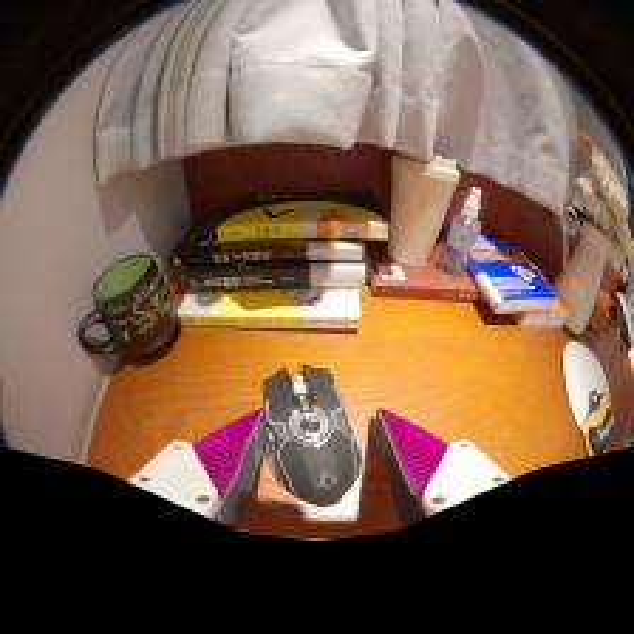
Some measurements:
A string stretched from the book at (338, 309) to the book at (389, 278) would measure 9.4 cm.
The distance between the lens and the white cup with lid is 24.9 cm.
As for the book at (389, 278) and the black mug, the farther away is the book.
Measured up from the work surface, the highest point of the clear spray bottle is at 12.9 cm.
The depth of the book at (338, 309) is 26.5 cm.
